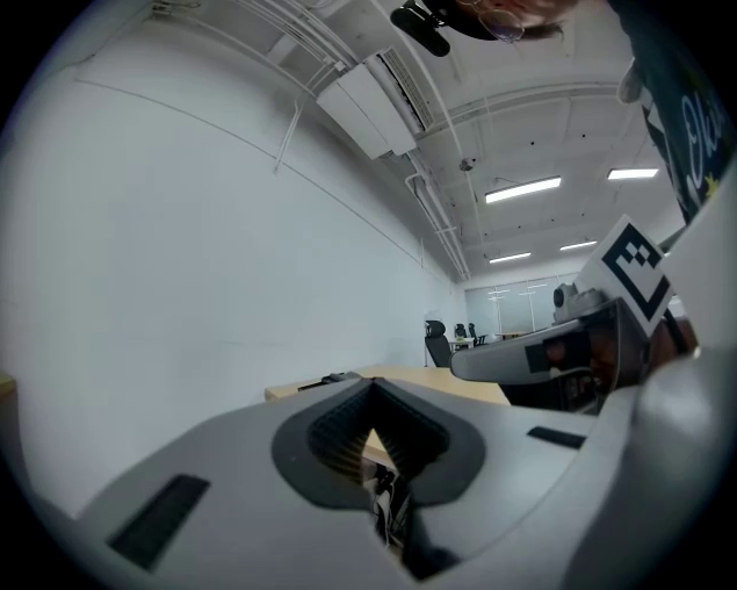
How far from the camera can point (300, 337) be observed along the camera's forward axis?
0.899m

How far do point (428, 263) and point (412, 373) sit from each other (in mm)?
2319

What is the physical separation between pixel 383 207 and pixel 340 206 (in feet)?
2.491

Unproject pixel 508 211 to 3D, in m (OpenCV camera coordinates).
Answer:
(2.903, -1.721, 2.847)

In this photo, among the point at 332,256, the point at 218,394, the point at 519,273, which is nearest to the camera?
the point at 218,394

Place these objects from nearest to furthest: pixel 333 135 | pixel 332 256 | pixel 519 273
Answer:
pixel 332 256
pixel 333 135
pixel 519 273

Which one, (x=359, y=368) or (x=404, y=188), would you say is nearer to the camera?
(x=359, y=368)

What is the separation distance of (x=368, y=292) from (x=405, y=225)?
1.390 meters

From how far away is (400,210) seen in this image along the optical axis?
2.274 meters

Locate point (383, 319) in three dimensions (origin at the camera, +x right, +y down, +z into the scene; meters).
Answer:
(0.137, 0.227, 1.571)

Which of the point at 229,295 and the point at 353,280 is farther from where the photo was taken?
the point at 353,280

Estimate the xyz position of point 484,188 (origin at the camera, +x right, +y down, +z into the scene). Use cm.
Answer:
(196.4, -180.3, 237.6)

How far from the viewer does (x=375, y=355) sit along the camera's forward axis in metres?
1.408

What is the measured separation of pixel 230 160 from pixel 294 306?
33.62 inches

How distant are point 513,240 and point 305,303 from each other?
213.46 inches

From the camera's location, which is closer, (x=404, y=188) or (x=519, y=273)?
(x=404, y=188)

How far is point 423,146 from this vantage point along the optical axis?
1.790 metres

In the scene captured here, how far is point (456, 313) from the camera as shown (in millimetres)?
4429

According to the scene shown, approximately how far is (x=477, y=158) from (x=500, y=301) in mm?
3792

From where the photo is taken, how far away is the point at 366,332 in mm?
1357

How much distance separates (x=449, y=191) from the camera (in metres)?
2.529

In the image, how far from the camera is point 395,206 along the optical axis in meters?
2.140

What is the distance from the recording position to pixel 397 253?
1.985 m
